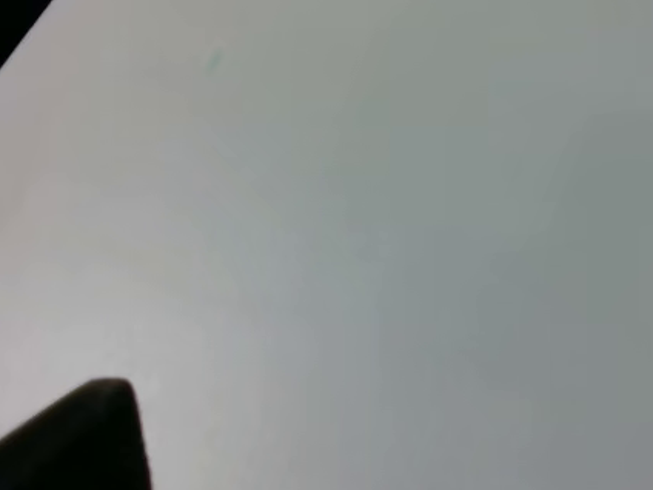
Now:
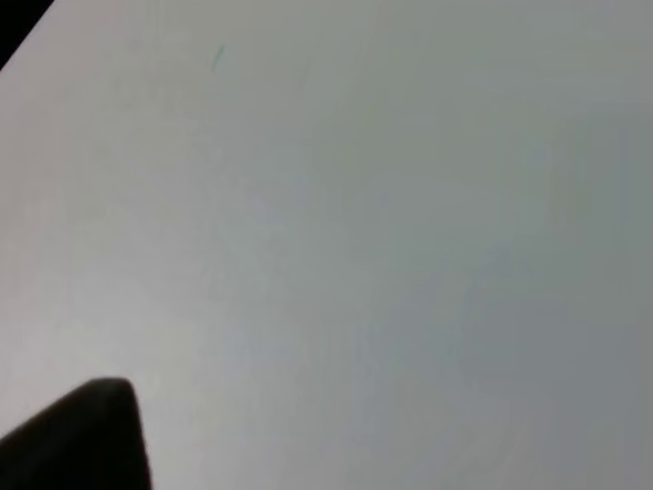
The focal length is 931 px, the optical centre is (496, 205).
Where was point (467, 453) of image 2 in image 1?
[458, 452]
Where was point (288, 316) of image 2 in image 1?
[280, 316]
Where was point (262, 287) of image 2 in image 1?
[254, 287]
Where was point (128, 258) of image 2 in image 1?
[120, 258]
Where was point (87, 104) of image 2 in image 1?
[78, 105]
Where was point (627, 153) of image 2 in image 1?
[618, 152]
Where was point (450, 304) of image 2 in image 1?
[441, 303]
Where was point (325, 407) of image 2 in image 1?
[317, 406]
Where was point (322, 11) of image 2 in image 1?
[314, 12]
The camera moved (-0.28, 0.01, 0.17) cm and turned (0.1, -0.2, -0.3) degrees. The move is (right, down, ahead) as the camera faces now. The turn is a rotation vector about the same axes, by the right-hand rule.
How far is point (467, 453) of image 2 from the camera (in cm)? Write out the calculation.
Same point in image 1: (458, 452)
Lens distortion: small
Without the rotation = (458, 452) rotated by (-0.1, 0.2, 0.3) degrees = (460, 454)
Disparity in x = 460 − 467 = -7 px, too small to triangulate
Estimated depth ≈ 36.5 cm
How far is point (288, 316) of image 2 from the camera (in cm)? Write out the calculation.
Same point in image 1: (280, 316)
Lens distortion: small
Without the rotation = (280, 316) rotated by (-0.1, 0.2, 0.3) degrees = (283, 316)
Disparity in x = 283 − 288 = -5 px, too small to triangulate
Estimated depth ≈ 38.5 cm
